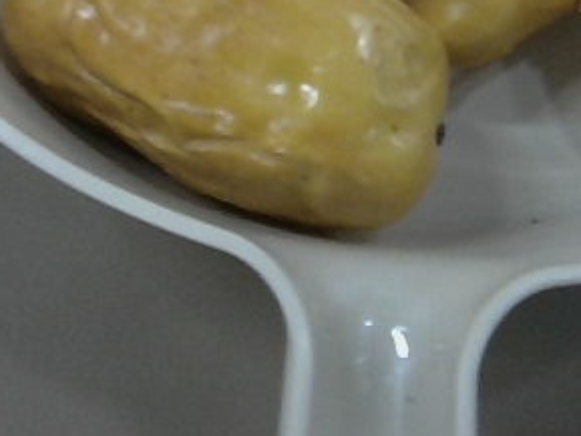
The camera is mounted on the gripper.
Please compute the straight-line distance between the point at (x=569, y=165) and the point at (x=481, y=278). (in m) 0.057 m
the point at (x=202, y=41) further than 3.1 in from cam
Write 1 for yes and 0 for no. 1
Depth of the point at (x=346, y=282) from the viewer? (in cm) 17.1 cm
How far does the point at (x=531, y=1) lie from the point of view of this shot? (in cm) 20.0 cm
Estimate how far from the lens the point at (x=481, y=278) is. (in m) 0.176 m
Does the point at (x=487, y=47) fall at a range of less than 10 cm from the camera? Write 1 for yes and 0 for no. 0
